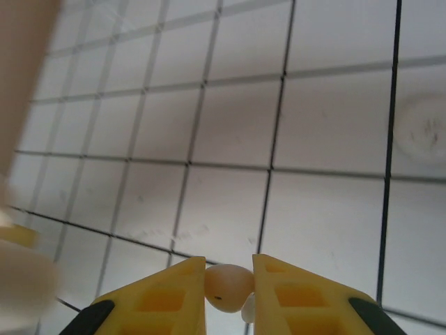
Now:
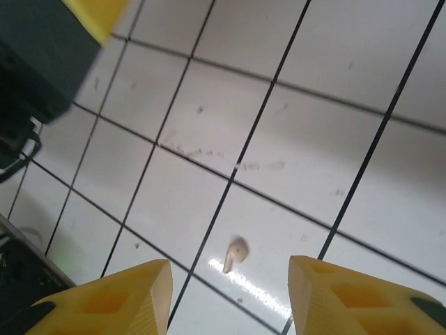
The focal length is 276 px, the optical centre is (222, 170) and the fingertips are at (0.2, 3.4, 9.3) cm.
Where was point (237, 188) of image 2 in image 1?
[177, 258]
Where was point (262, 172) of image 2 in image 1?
[193, 238]
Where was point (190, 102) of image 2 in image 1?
[133, 195]
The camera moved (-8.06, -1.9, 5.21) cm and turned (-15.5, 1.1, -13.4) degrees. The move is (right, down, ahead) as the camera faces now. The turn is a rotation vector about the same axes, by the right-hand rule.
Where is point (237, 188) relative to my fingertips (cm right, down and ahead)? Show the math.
Match in image 1: (177, 258)
Lens distortion: small
With the camera's turn undone = (177, 258) rotated by (15.5, -1.1, 13.4) degrees = (164, 169)
Parallax in x = 164 − 237 = -73 px
Pixels from centre = 164 − 222 = -58 px
Depth = (focal length × move right − pixels from centre × move ahead) / parallax = (276 × (-8.06) − (-58) × 5.21) / (-73) = (-2224.56 − (-302.18)) / (-73) = -1922.38 / (-73) = 26.3 cm
Right of the camera = (x − centre x) × depth / focal length = (237 − 222) × 26.3 / 276 = 1.4 cm
Down from the camera = (y − centre y) × depth / focal length = (188 − 170) × 26.3 / 276 = 1.7 cm
Offset = (right, down, depth) − fingertips = (1.4, 1.7, 26.3) − (0.2, 3.4, 9.3) = (1.2, -1.7, 17.0) cm
Between the fingers? no
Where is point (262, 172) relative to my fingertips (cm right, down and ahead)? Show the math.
Match in image 1: (193, 238)
Lens distortion: small
With the camera's turn undone = (193, 238) rotated by (15.5, -1.1, 13.4) degrees = (182, 154)
Parallax in x = 182 − 262 = -80 px
Pixels from centre = 182 − 222 = -40 px
Depth = (focal length × move right − pixels from centre × move ahead) / parallax = (276 × (-8.06) − (-40) × 5.21) / (-80) = (-2224.56 − (-208.4)) / (-80) = -2016.16 / (-80) = 25.2 cm
Right of the camera = (x − centre x) × depth / focal length = (262 − 222) × 25.2 / 276 = 3.7 cm
Down from the camera = (y − centre y) × depth / focal length = (172 − 170) × 25.2 / 276 = 0.2 cm
Offset = (right, down, depth) − fingertips = (3.7, 0.2, 25.2) − (0.2, 3.4, 9.3) = (3.5, -3.2, 15.9) cm
Between the fingers? no
